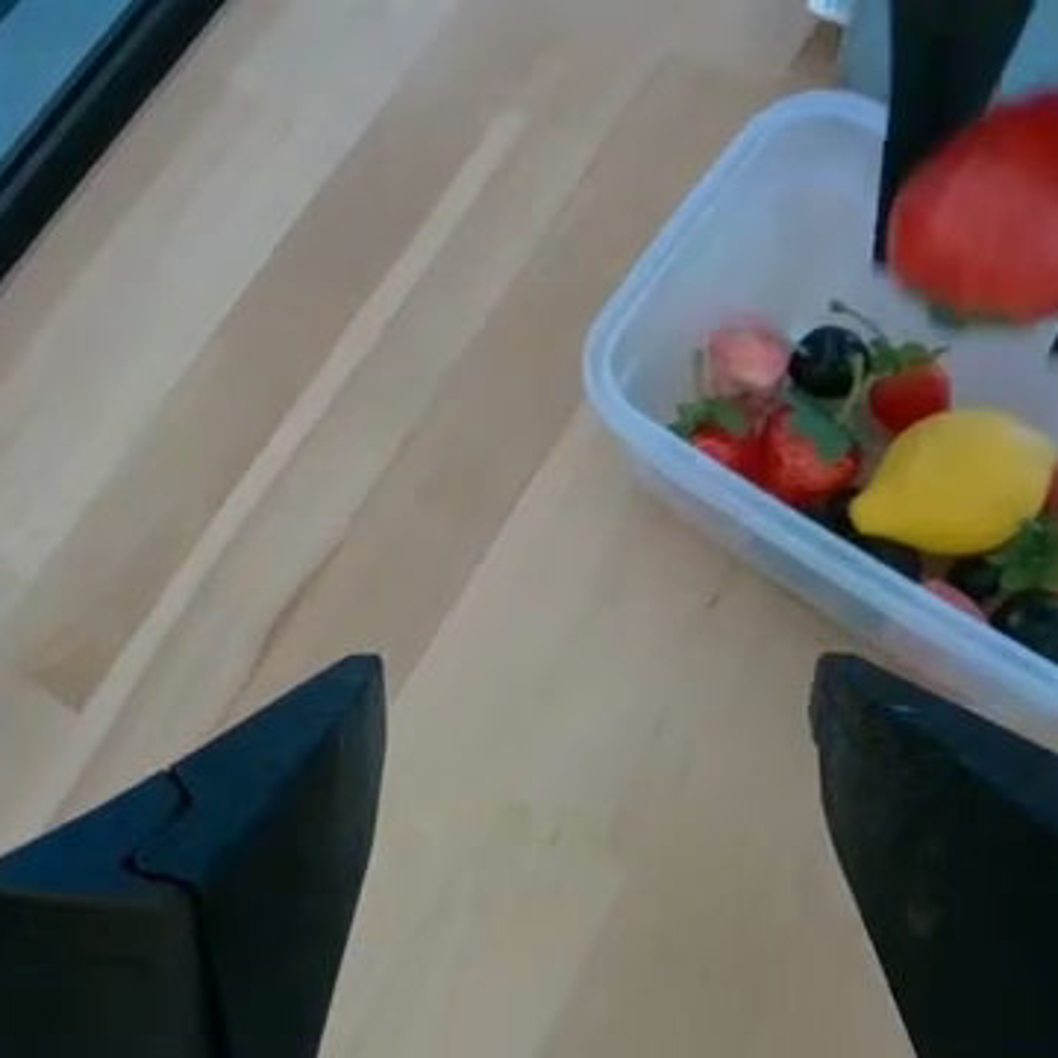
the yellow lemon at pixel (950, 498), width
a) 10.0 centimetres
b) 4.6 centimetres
b
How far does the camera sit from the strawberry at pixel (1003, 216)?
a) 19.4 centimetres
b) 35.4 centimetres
a
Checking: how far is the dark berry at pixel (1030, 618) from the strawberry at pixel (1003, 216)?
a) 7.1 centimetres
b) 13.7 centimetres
b
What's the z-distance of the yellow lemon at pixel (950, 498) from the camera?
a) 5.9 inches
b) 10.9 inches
b
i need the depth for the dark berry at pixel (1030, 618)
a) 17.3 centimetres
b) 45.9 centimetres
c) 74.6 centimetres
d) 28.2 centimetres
d
